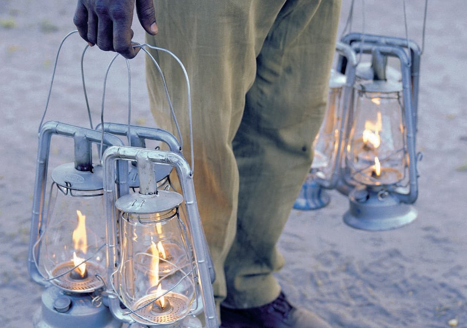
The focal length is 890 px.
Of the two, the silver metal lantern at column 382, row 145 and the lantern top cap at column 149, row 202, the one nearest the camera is the lantern top cap.
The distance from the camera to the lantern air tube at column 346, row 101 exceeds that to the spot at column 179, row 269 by 0.4 m.
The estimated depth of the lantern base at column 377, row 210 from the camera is 1.7 m.
